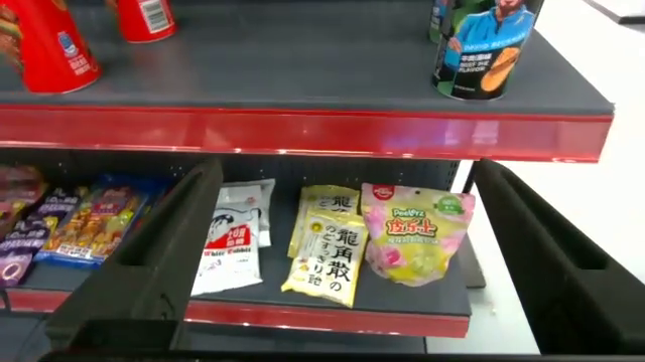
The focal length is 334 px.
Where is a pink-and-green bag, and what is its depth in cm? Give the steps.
Location: (415, 236)
Edge pixels: (369, 232), (463, 240)
Apparent size = sqrt((463 - 369)**2 + (240 - 232)**2) = 94 px
Real size ~ 15.3 cm
Depth = focal length * real size / apparent size = 334 * 15.3 / 94 = 54.4 cm
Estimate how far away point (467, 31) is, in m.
0.25
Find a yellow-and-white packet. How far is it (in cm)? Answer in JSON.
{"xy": [330, 256], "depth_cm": 64.5}
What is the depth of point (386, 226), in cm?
56.3
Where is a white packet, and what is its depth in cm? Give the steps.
Location: (231, 247)
Edge pixels: (225, 189), (226, 289)
Apparent size = sqrt((226 - 225)**2 + (289 - 189)**2) = 100 px
Real size ~ 21.1 cm
Depth = focal length * real size / apparent size = 334 * 21.1 / 100 = 70.5 cm
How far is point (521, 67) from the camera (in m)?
0.32
